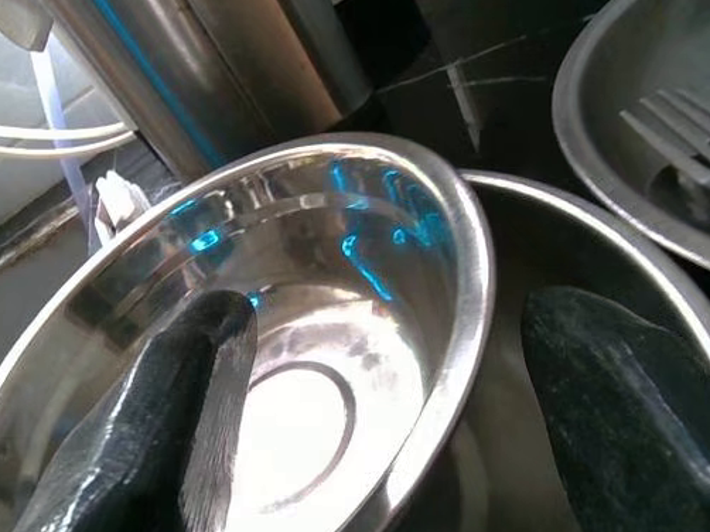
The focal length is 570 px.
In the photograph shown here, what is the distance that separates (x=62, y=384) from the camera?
0.157 meters

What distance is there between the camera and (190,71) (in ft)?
0.733

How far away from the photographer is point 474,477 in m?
0.124

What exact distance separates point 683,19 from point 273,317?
0.146 metres

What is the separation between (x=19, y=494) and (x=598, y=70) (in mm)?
189

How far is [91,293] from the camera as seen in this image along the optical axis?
0.166 m

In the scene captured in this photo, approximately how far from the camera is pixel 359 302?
0.522 ft

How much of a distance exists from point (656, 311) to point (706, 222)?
45mm

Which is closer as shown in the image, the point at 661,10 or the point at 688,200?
the point at 688,200

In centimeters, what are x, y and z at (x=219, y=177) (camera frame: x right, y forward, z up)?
(-4.1, 16.4, 2.6)

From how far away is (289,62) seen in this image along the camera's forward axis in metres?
0.232

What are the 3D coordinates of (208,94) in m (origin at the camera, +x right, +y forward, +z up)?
(-0.061, 0.229, 0.071)

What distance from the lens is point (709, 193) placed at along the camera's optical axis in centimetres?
13.1

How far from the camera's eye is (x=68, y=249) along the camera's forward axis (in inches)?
14.56

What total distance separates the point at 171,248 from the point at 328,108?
0.107 m

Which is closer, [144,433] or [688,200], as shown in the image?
[144,433]

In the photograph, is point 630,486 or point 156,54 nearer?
point 630,486
